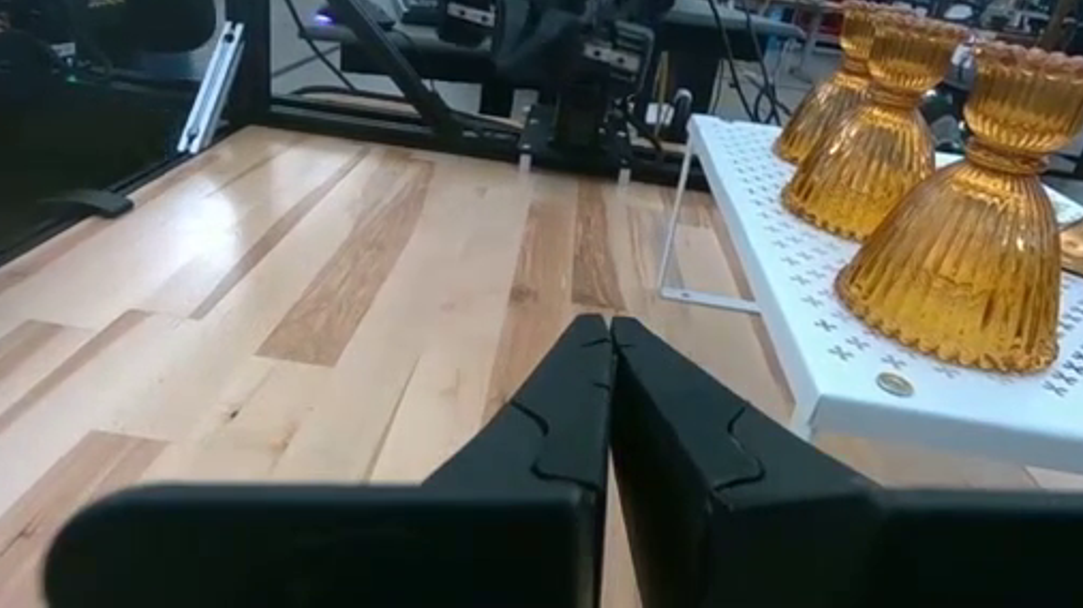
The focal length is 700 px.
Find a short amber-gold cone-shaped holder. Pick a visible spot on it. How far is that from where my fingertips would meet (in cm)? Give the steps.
Where the fingertips would meet: at (611, 346), depth ≈ 10.9 cm
Short amber-gold cone-shaped holder: at (949, 283), depth ≈ 21.3 cm
Ahead = object depth − fingertip depth = 21.3 − 10.9 = 10.4 cm
Right of the fingertips ≈ 11.4 cm
Down from the fingertips ≈ -0.1 cm
Distance = √(ahead² + right² + down²) = √(10.4² + 11.4² + (-0.1)²) = 15.4 cm
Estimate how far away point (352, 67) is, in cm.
98.6
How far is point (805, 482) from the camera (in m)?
0.058
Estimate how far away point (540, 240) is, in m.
0.580
